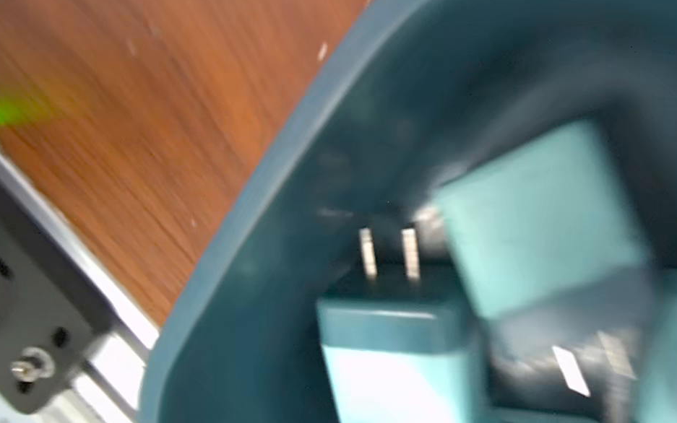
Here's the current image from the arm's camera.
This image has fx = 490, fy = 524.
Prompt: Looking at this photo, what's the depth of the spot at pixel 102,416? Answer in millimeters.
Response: 227 millimeters

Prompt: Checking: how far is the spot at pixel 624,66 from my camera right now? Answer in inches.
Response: 4.2 inches

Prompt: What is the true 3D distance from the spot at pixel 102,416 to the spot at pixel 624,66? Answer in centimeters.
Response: 23.1 centimeters

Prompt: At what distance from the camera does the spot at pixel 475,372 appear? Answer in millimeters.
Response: 126 millimeters

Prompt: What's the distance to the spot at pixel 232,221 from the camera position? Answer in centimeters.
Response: 8.6 centimeters

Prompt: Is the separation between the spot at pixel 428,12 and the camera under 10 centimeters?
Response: Yes

